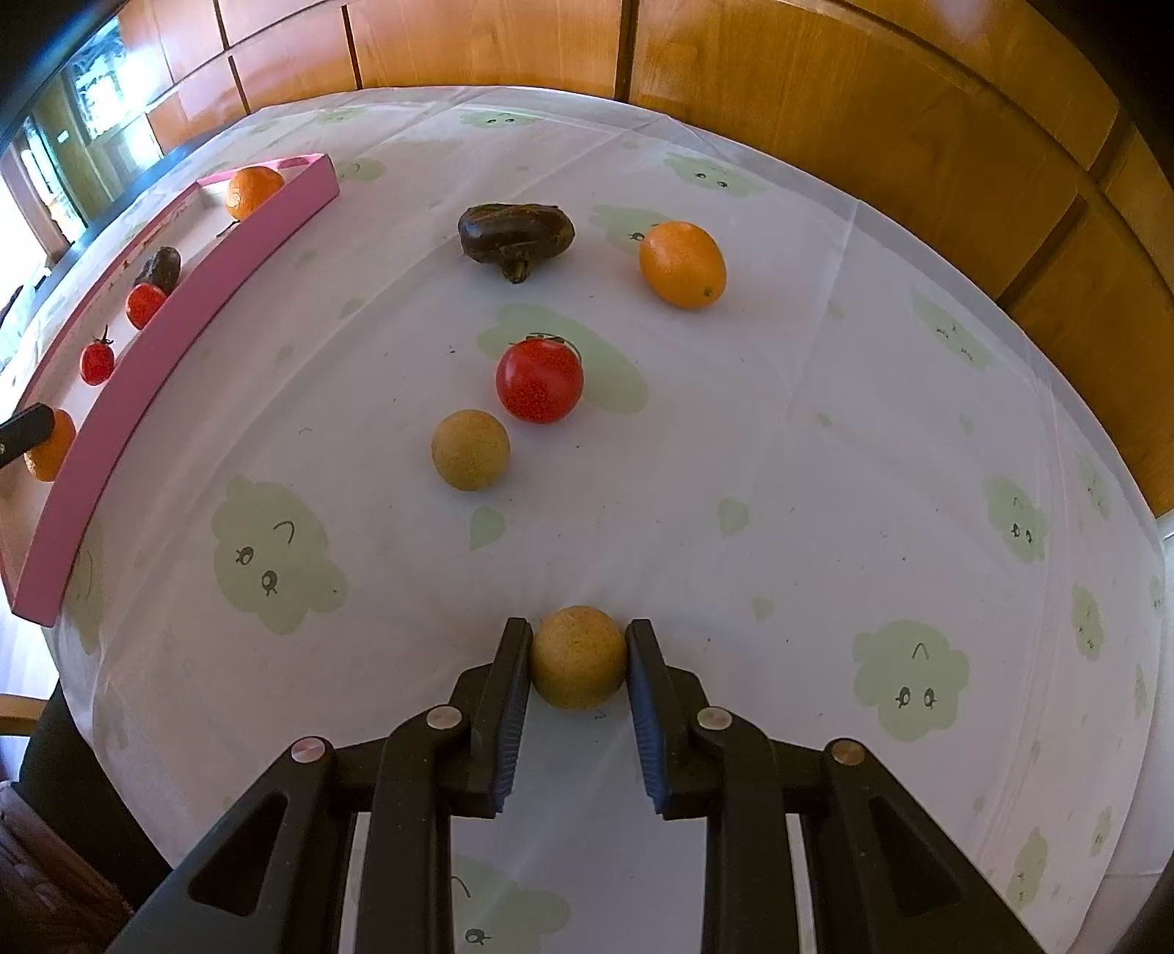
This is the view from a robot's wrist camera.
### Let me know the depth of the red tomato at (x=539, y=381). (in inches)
5.2 in

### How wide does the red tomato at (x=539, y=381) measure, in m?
0.028 m

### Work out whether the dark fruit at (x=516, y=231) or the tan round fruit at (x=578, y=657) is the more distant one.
the dark fruit

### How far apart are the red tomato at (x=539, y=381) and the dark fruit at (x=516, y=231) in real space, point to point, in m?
0.070 m

